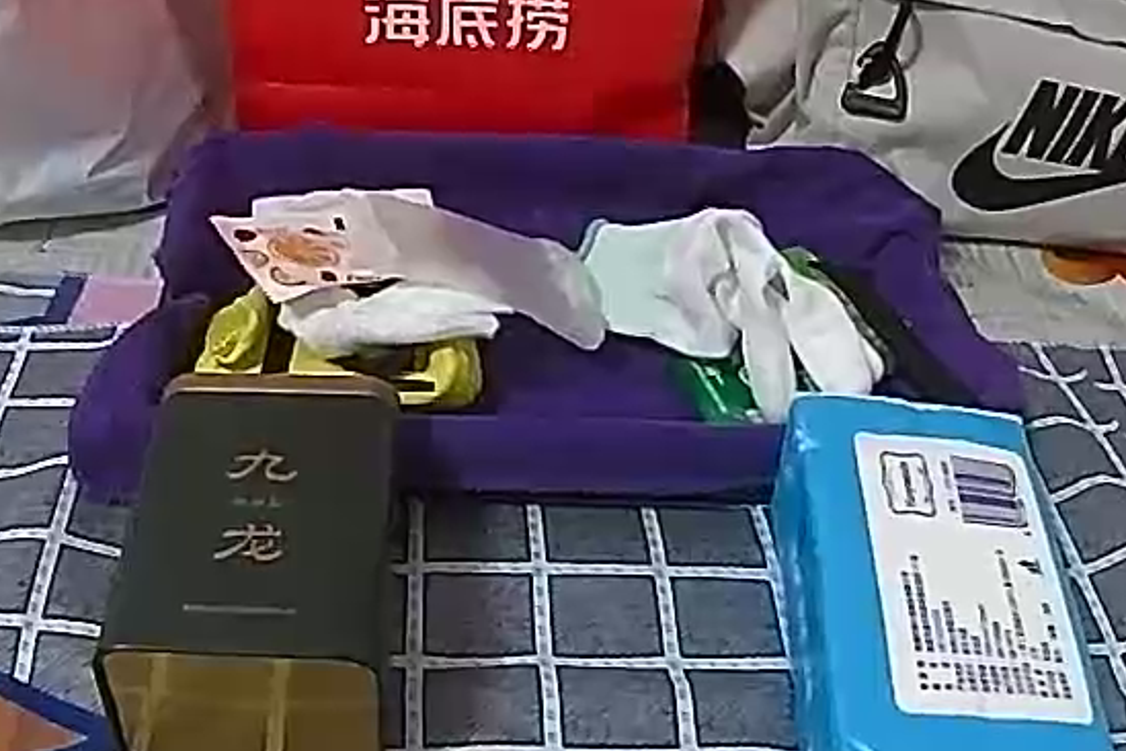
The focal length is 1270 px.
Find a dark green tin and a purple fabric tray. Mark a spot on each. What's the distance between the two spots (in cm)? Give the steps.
Dark green tin: at (259, 585), depth ≈ 34.4 cm
Purple fabric tray: at (565, 450), depth ≈ 44.0 cm
Difference in the image plane ≈ 10.0 cm
Depth difference = 44.0 - 34.4 = 9.6 cm
Total distance = √(difference in the image plane² + depth difference²) = √(10.0² + 9.6²) = 13.9 cm
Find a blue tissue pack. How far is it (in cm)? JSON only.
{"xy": [944, 628], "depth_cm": 34.6}
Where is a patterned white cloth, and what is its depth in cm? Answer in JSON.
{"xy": [378, 247], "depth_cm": 49.2}
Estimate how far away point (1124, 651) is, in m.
0.411
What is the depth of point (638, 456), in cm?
44.2
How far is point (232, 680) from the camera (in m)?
0.335
